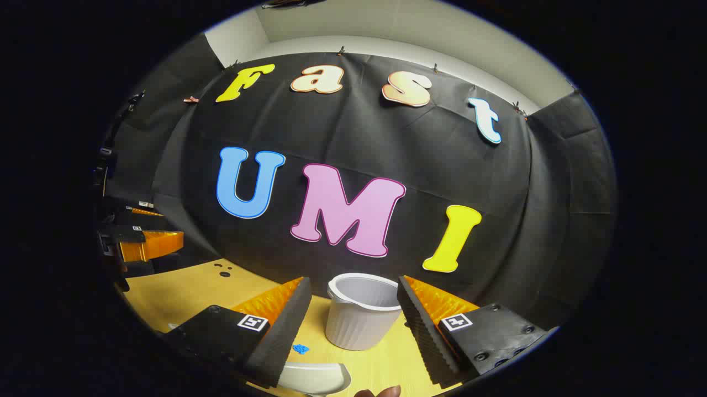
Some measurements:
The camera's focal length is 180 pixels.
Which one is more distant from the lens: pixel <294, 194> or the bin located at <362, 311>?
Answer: Pixel <294, 194>.
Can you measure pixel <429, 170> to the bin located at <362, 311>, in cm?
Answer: 40.1 cm.
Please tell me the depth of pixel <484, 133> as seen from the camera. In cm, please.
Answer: 41.0 cm.
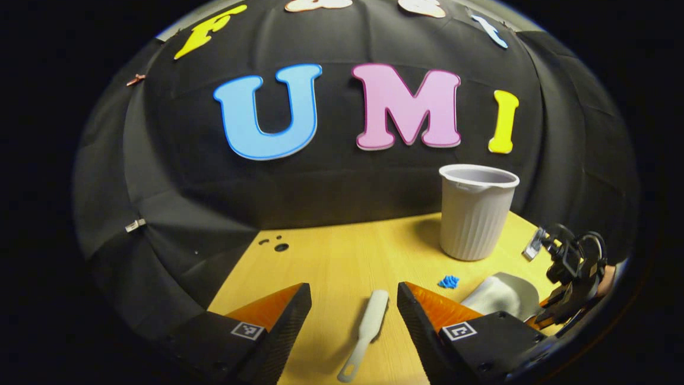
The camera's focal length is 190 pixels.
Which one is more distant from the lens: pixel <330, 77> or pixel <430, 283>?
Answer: Pixel <330, 77>.
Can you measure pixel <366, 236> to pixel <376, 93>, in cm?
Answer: 47.5 cm.
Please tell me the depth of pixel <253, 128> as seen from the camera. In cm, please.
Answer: 43.9 cm.
